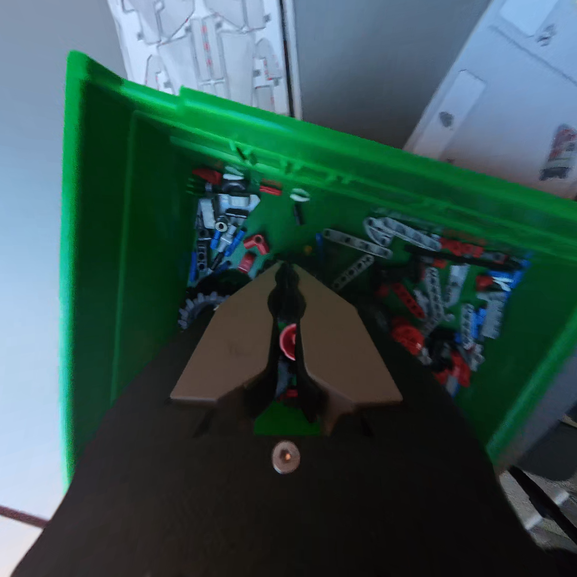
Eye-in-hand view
1. Let me know whether the booklet seen at x=515, y=93 is farther from the camera than 65 millimeters.
[A] No
[B] Yes
B
2. From the camera, how far is the point at x=501, y=279?
[A] 612 millimeters
[B] 196 millimeters
[C] 1080 millimeters
[D] 346 millimeters
B
3. What's the depth of the point at x=423, y=308 in this frame?
[A] 104 millimeters
[B] 200 millimeters
B
4. Depth estimate for the green bin seen at x=93, y=218, please.
[A] 188 millimeters
[B] 97 millimeters
B
5. I want to know how far the sticker sheet seen at x=212, y=47 is from the camera.
[A] 87 millimeters
[B] 279 millimeters
[C] 155 millimeters
C
6. What's the z-distance of the point at x=187, y=221 from the camera?
[A] 265 millimeters
[B] 419 millimeters
[C] 167 millimeters
C
7. Which is the far one, the point at x=398, y=142 or the point at x=359, y=366?
[A] the point at x=359, y=366
[B] the point at x=398, y=142
B
